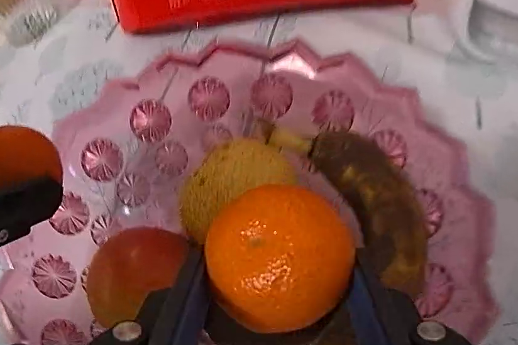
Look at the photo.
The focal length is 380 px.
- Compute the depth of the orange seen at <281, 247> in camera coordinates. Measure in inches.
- Looks like 3.8 inches.
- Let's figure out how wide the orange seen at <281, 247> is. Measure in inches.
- That'd be about 1.6 inches.
